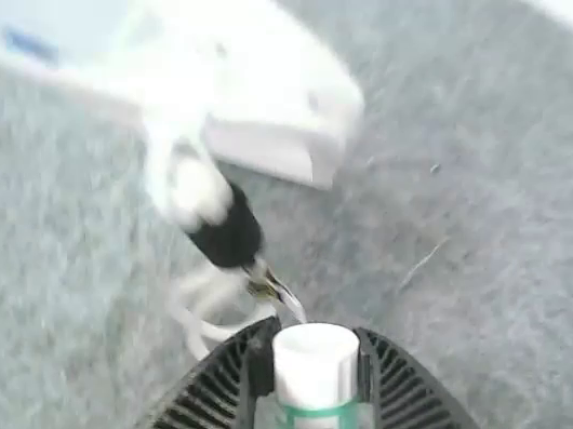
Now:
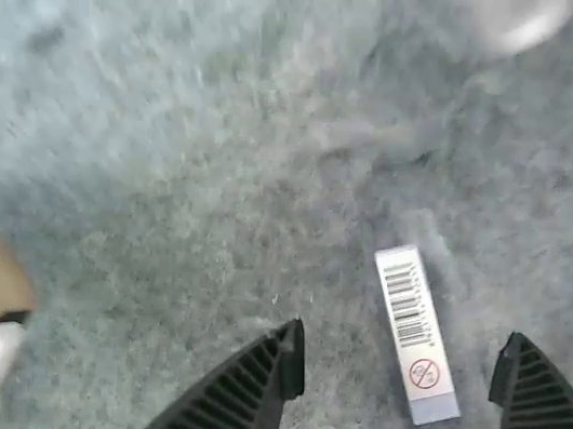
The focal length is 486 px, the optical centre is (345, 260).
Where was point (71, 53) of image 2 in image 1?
out of view
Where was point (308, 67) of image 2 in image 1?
[145, 347]
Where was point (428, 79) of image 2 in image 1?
hidden
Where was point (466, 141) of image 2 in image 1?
hidden
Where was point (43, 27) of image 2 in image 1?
out of view
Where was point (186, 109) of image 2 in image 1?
[55, 402]
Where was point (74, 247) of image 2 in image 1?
out of view
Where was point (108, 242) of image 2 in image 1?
out of view
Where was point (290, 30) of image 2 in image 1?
[128, 325]
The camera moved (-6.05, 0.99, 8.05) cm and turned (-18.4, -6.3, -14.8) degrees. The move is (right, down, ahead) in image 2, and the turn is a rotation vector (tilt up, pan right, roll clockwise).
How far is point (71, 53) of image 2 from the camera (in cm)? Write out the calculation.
Same point in image 1: out of view, so can't triangulate
Depth by eye ~ 18.3 cm
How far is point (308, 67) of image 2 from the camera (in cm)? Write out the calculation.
Same point in image 1: (145, 347)
Lens distortion: small
Corrected for the turn = (145, 347) rotated by (18.4, 6.3, 14.8) degrees = (208, 145)
Disparity in x = 208 - 308 = -100 px
Pixels from centre = 208 - 345 = -137 px
Depth = (focal length * move right - pixels from centre * move ahead) / disparity = (486 * (-6.05) - (-137) * 8.05) / (-100) = (-2940.3 - (-1102.85)) / (-100) = -1837.45 / (-100) = 18.4 cm
